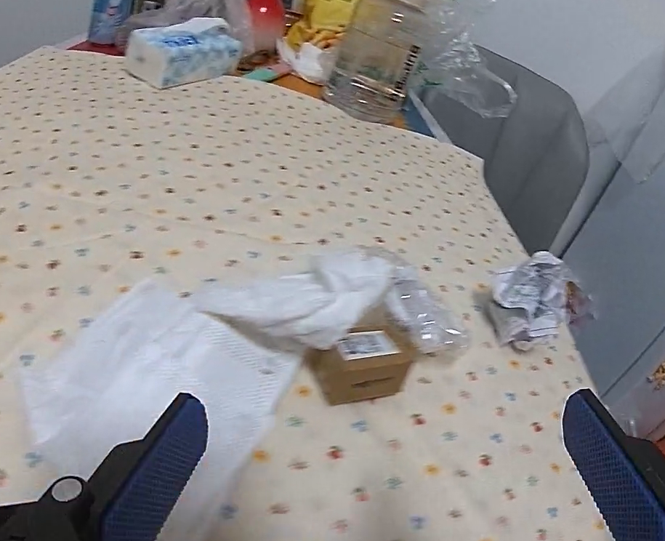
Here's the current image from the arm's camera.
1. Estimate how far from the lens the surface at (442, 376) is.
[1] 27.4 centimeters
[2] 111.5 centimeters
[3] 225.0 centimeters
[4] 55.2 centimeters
1
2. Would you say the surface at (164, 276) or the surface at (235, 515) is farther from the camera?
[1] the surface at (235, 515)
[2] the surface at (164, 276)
2
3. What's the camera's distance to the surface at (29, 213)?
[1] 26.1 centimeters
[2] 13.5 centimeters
1
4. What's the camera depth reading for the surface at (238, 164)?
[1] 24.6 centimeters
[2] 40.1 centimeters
2
